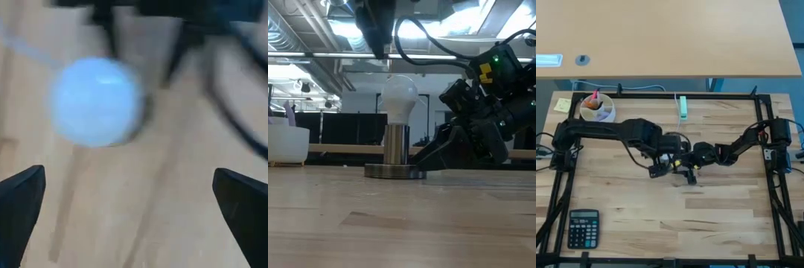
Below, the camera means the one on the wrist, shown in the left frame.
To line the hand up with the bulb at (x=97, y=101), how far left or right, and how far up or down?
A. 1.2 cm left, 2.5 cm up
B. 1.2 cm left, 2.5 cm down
A.
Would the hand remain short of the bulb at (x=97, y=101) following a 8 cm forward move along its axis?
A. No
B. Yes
A.
